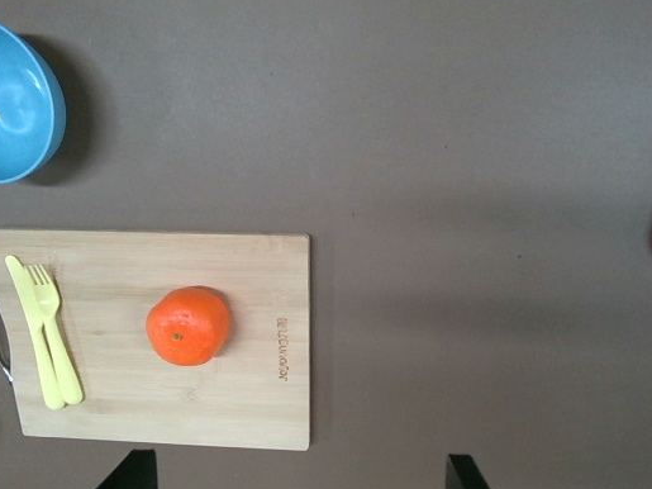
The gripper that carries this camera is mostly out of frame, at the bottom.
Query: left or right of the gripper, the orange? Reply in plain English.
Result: Pretty sure it's left.
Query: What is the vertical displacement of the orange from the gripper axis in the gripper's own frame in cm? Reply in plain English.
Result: You need 1.0 cm up.
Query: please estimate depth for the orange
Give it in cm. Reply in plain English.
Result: Somewhere near 44.6 cm.
